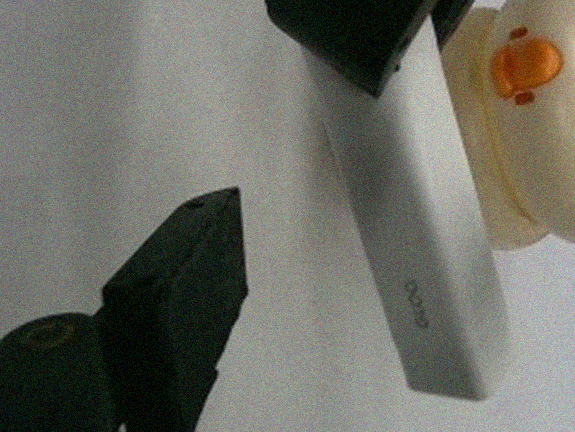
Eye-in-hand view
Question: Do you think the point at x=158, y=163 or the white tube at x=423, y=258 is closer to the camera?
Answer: white tube at x=423, y=258

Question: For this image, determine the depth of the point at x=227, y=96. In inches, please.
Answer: 7.1

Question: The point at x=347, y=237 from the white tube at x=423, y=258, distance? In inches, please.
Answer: 4.8

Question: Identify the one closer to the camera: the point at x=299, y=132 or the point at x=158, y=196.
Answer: point at x=158, y=196

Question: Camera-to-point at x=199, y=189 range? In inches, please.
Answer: 6.7

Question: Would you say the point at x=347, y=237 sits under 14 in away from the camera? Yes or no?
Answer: yes

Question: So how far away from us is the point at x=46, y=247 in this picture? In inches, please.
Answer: 5.5

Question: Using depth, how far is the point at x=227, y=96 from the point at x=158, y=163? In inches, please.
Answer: 1.4

